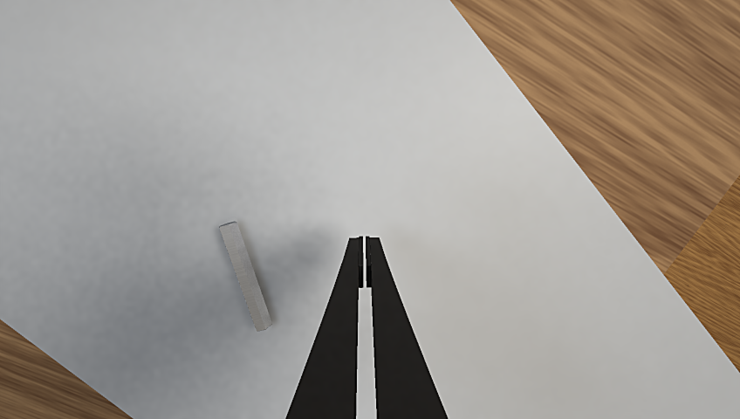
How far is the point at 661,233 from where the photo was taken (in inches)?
4.89

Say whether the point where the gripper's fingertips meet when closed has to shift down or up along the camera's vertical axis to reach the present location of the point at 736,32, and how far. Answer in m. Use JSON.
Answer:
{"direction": "up", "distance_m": 0.078}

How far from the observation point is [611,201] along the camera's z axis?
0.121 metres

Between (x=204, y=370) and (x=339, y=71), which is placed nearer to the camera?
(x=339, y=71)

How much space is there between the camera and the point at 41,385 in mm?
133

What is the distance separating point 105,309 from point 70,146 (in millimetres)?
68

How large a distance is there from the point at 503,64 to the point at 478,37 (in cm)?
1.4

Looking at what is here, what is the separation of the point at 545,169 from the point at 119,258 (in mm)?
177

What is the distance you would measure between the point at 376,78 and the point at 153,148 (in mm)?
90

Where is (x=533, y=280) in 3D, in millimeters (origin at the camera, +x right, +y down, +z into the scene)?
(70, 31, 127)

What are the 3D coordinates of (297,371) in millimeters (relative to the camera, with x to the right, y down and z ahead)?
(-33, 73, 133)

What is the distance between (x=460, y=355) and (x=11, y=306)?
194mm

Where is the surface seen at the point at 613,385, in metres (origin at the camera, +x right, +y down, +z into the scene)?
(0.114, 0.082, 0.138)

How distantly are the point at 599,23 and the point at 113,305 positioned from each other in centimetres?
22.3

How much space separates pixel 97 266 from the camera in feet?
0.400

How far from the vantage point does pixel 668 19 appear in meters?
0.108

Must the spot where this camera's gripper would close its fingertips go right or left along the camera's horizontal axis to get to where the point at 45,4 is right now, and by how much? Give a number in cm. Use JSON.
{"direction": "left", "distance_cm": 11.2}

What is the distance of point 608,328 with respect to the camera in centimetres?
13.2

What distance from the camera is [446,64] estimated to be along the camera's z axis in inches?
4.30

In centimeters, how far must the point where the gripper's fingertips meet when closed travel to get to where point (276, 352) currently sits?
7.4

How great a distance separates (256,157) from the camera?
11.5cm

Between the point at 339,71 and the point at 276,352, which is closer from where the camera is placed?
the point at 339,71

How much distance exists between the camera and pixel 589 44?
4.31 inches

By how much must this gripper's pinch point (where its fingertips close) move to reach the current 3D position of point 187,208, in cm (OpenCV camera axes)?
(-7.1, -1.2, 2.1)
